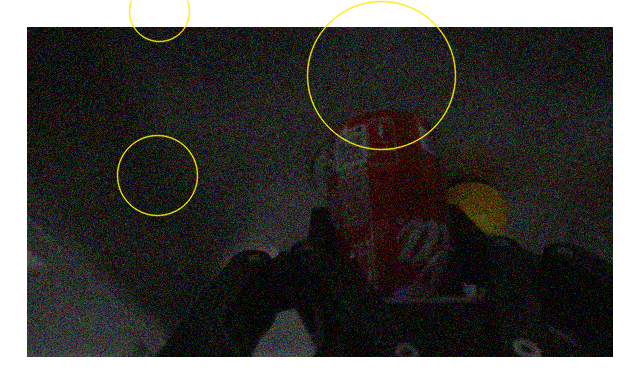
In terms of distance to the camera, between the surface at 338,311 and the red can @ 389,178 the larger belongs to the red can @ 389,178.
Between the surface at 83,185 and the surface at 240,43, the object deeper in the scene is the surface at 240,43.
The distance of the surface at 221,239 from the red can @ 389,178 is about 26.6cm.
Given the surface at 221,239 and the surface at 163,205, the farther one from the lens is the surface at 221,239.
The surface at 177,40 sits 22.1cm from the camera.
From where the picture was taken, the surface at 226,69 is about 23.6cm away.
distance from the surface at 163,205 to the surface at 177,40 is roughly 12.8cm
